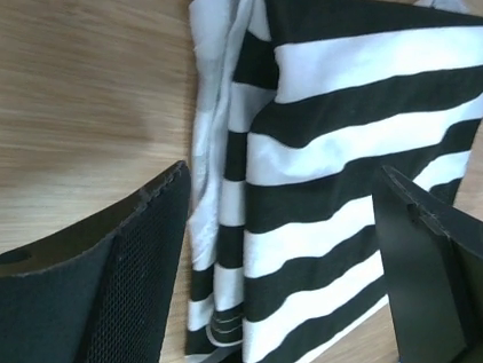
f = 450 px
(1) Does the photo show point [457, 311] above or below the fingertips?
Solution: below
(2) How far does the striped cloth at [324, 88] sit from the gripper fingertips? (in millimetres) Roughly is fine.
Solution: 33
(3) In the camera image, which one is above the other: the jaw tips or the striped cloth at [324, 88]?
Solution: the striped cloth at [324, 88]
